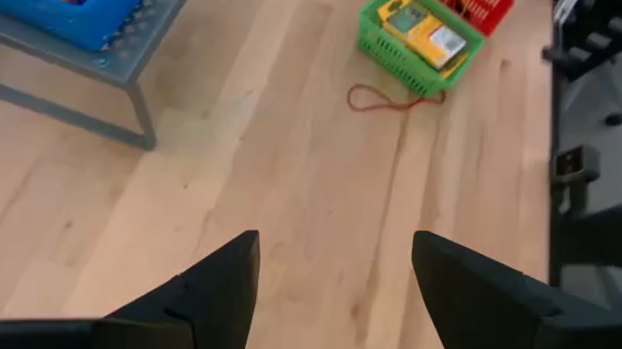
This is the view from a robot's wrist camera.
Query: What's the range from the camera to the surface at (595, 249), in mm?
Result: 490 millimeters
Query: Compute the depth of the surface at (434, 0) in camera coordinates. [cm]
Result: 49 centimeters
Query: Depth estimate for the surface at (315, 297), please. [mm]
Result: 375 millimeters
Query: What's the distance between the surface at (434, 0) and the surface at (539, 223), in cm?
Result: 34 centimeters
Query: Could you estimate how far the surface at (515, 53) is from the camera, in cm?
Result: 59 centimeters
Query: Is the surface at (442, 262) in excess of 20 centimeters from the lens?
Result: no
